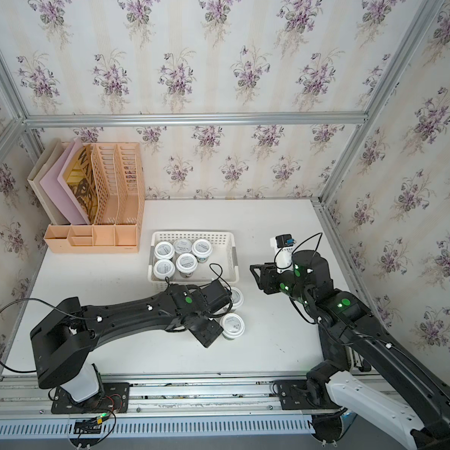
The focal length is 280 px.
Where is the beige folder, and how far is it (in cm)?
(53, 151), 95.5 cm
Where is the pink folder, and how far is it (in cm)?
(52, 181), 88.5 cm
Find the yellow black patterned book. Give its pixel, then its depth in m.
(79, 177), 0.995 m
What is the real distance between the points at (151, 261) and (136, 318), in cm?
45.2
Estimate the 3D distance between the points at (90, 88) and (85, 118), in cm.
10.8
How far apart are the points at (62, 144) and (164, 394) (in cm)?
91.1
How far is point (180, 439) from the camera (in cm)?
70.2
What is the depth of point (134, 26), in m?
0.787
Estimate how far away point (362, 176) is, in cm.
104.1
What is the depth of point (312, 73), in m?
0.890
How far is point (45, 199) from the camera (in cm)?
91.6
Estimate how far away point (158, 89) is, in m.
0.920
